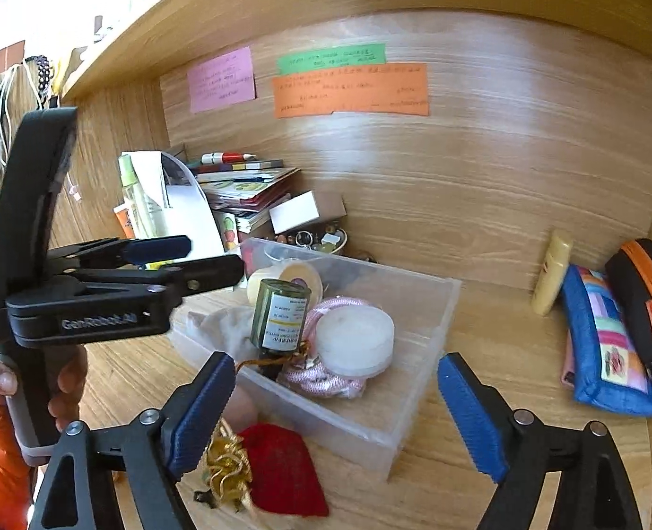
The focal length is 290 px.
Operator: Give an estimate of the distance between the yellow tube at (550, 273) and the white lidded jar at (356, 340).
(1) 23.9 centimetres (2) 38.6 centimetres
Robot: (1)
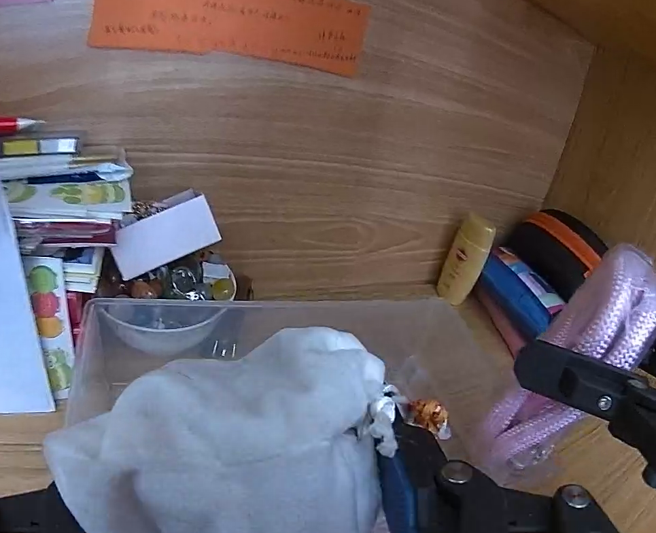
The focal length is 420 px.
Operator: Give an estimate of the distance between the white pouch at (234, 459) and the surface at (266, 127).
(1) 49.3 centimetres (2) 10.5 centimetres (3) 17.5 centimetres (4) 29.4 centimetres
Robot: (4)
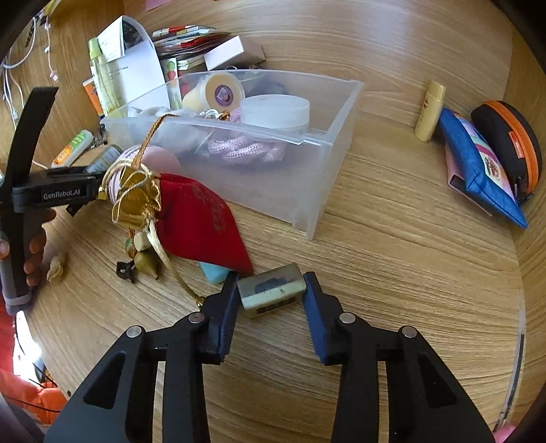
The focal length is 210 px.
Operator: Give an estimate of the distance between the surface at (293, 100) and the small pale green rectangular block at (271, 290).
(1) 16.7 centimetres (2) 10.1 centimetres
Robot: (1)
